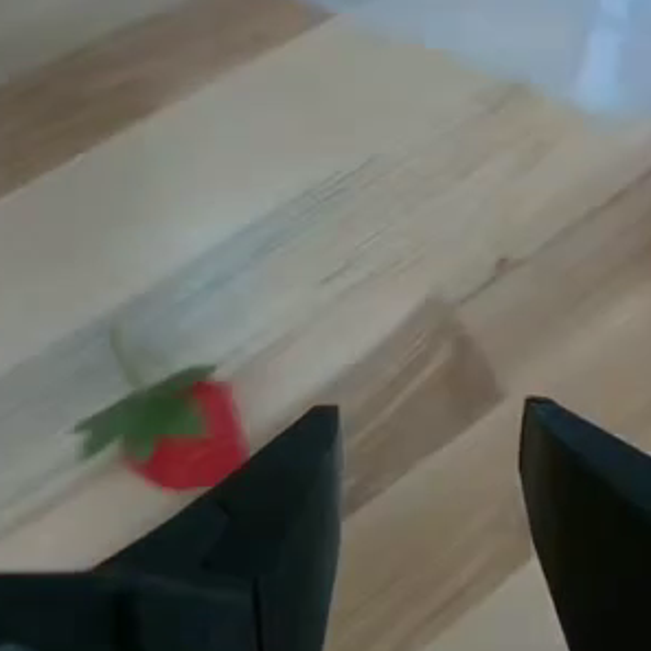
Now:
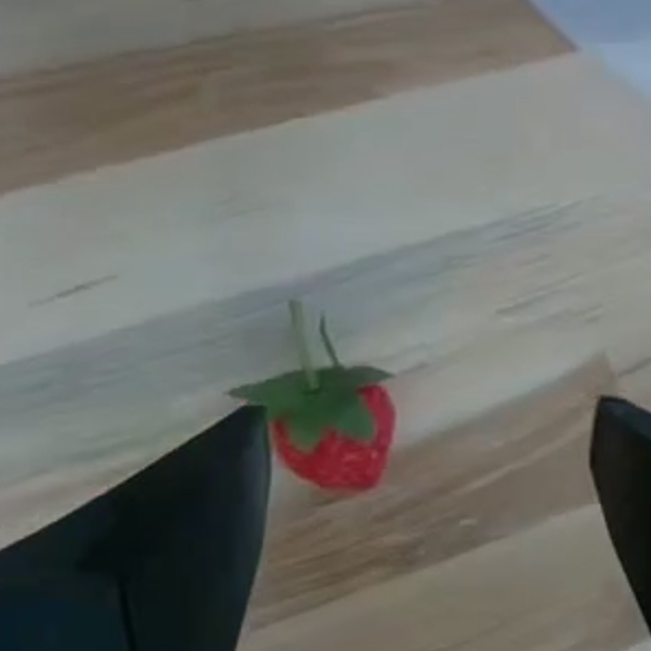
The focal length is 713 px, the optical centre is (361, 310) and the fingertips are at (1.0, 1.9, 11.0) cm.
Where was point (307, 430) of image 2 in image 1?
[153, 444]
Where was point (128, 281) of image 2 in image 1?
out of view
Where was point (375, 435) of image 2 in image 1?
[214, 429]
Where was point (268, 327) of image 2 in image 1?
[99, 359]
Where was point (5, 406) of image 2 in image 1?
out of view
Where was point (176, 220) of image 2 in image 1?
out of view
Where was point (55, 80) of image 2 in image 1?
out of view
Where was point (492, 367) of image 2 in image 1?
[330, 334]
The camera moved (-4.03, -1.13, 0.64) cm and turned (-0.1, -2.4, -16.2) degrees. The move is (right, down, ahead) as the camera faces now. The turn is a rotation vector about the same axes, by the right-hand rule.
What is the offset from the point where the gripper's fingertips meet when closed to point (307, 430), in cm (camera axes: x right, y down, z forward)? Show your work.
In image 1: (153, 444)
Lens distortion: small
Corrected for the turn = (153, 444) rotated by (0.1, 2.4, 16.2) degrees = (156, 383)
Shift in x = 156 − 307 = -151 px
Pixels from centre = 156 − 361 = -205 px
Depth = (focal length × move right − pixels from centre × move ahead) ÷ shift = (713 × (-4.03) − (-205) × 0.64) ÷ (-151) = (-2873.39 − (-131.2)) ÷ (-151) = -2742.19 ÷ (-151) = 18.2 cm
Right of the camera = (x − centre x) × depth ÷ focal length = (307 − 361) × 18.2 ÷ 713 = -1.4 cm
Down from the camera = (y − centre y) × depth ÷ focal length = (430 − 310) × 18.2 ÷ 713 = 3.1 cm
Offset = (right, down, depth) − fingertips = (-1.4, 3.1, 18.2) − (1.0, 1.9, 11.0) = (-2.4, 1.2, 7.2) cm
Between the fingers? no
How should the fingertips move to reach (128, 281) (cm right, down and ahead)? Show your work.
In image 1: out of view, so can't triangulate
Depth by eye ≈ 19.2 cm
Right of the camera = (x − centre x) × depth ÷ focal length = (128 − 361) × 19.2 ÷ 713 = -6.3 cm
Down from the camera = (y − centre y) × depth ÷ focal length = (281 − 310) × 19.2 ÷ 713 = -0.8 cm
Offset = (right, down, depth) − fingertips = (-6.3, -0.8, 19.2) − (1.0, 1.9, 11.0) = (-7.3, -2.7, 8.2) cm
Between the fingers? no
